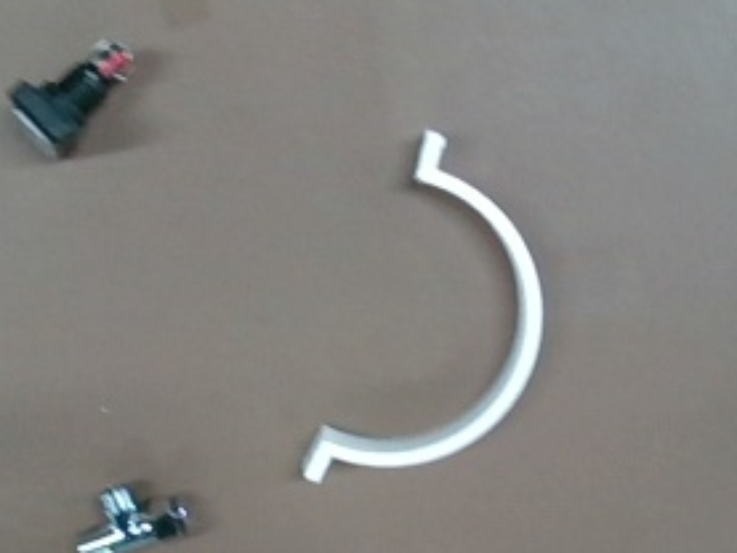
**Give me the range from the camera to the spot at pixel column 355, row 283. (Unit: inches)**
About 21.9 in

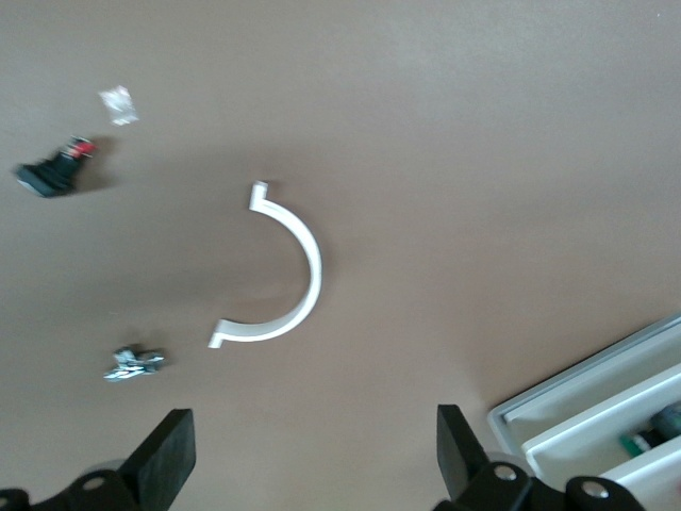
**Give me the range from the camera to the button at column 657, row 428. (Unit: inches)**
About 17.1 in

